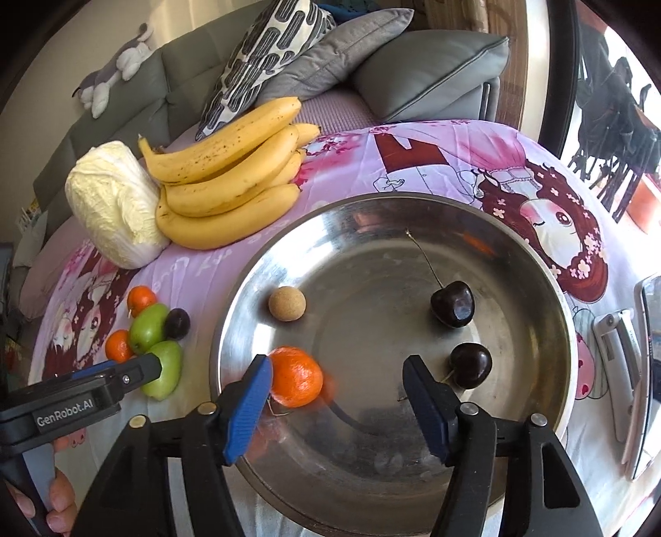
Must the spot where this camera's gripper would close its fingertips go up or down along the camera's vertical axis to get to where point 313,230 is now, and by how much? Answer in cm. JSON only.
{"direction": "up", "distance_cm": 8.5}

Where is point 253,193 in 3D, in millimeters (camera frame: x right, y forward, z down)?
(-83, 234, -99)

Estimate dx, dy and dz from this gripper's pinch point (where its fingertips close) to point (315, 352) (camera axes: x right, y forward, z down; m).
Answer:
(-0.015, 0.042, 0.006)

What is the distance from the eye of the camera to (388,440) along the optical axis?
0.437 ft

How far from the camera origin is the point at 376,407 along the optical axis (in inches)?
5.74

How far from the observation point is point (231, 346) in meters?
0.16

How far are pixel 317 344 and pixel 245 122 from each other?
0.22 meters

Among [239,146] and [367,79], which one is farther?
[367,79]

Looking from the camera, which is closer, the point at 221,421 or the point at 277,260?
the point at 221,421

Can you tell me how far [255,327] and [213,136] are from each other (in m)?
0.20

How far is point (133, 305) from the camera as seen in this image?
0.652ft

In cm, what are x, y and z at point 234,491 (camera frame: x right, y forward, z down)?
(-6.7, 12.1, 13.4)

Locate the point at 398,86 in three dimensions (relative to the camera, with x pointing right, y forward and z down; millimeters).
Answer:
(108, 318, -348)

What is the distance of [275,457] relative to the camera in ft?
0.41

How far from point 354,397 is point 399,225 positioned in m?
0.14

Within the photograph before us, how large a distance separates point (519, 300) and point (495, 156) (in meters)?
0.22

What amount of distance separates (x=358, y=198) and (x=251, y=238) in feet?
0.40

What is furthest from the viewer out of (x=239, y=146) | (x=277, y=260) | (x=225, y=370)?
(x=239, y=146)

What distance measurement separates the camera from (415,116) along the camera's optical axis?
344 millimetres

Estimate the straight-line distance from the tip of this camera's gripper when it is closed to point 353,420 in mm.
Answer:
48

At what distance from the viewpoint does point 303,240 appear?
0.641 ft

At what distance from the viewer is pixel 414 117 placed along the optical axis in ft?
1.14

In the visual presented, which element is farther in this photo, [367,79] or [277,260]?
[367,79]

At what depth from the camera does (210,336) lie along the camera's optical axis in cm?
19.4

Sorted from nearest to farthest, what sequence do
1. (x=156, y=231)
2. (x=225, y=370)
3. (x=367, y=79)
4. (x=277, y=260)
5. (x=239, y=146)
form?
(x=225, y=370) → (x=277, y=260) → (x=239, y=146) → (x=156, y=231) → (x=367, y=79)

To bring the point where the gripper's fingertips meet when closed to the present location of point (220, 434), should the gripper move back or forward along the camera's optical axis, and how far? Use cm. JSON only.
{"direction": "back", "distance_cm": 6.4}

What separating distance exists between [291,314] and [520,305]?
0.17m
